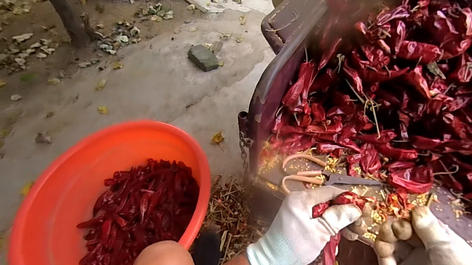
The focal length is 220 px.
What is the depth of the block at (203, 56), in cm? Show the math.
Opposite edges: (191, 46), (215, 69)
Physical span across the view ≈ 21.1 cm
Span in the image = √((215 − 191)² + (69 − 46)²) = 33 px
Distance = focal length × physical span ÷ span in the image = 220 × 21.1 ÷ 33 = 140.7 cm
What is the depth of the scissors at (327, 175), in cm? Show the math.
Opposite edges: (283, 191), (383, 183)
Physical span across the view ≈ 20.9 cm
Span in the image = √((383 − 283)² + (191 − 183)²) = 100 px
Distance = focal length × physical span ÷ span in the image = 220 × 20.9 ÷ 100 = 46.0 cm
